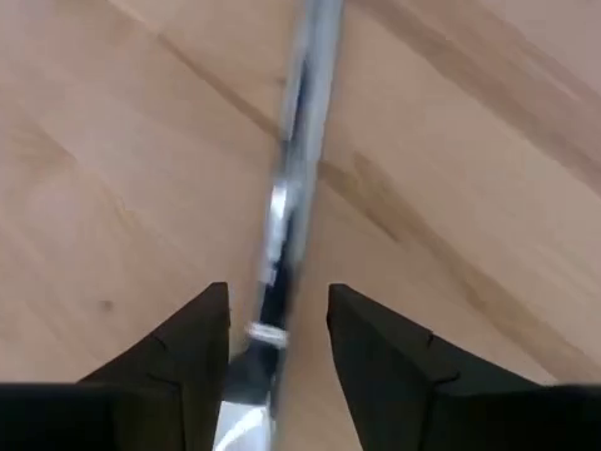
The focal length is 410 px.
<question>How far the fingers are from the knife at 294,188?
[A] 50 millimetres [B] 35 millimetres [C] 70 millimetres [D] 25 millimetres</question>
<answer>B</answer>
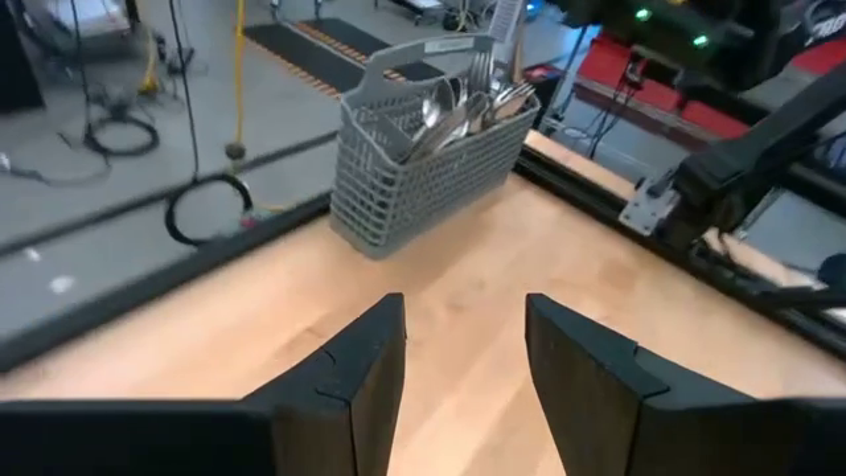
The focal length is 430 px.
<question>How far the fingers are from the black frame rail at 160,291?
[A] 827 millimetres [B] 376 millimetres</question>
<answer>B</answer>
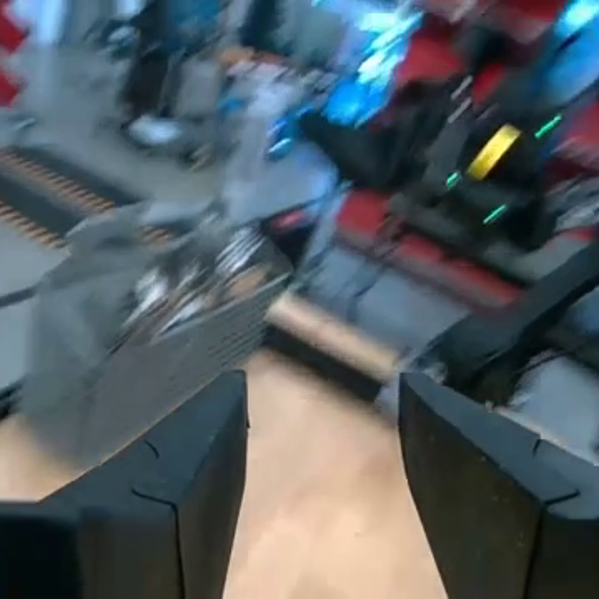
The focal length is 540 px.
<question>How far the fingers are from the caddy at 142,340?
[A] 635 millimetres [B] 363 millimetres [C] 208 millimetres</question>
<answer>B</answer>
